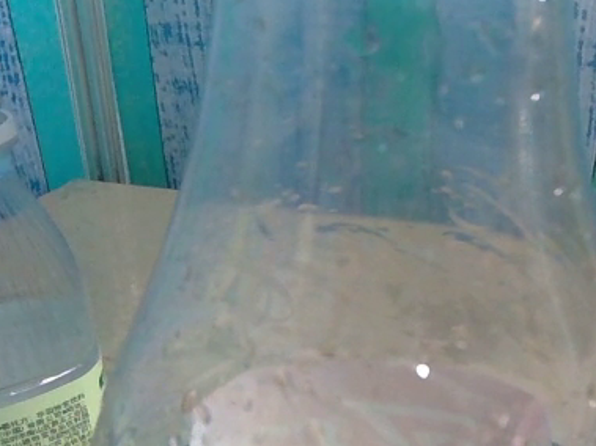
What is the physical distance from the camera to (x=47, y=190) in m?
0.71

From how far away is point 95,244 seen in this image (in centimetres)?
56.4

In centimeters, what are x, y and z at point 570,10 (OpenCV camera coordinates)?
(25.0, -19.6, 55.1)

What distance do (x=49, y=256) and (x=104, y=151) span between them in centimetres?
60.2

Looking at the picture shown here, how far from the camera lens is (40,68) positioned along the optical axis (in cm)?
68.3

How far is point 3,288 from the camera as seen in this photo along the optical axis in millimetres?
175

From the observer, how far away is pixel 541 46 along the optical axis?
1.807ft

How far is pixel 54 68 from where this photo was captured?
0.70 metres

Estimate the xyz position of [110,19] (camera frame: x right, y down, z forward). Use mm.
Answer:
(-204, -223, 719)

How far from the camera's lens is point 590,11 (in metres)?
0.55

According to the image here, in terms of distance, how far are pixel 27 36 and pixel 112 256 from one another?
0.903ft

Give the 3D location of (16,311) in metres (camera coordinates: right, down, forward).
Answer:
(-0.077, 0.025, 0.177)

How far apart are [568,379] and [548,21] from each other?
34.2 cm

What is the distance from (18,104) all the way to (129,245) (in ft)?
0.71

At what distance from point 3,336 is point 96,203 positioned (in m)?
0.50

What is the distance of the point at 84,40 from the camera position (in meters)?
0.71

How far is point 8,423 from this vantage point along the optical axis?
0.18 metres
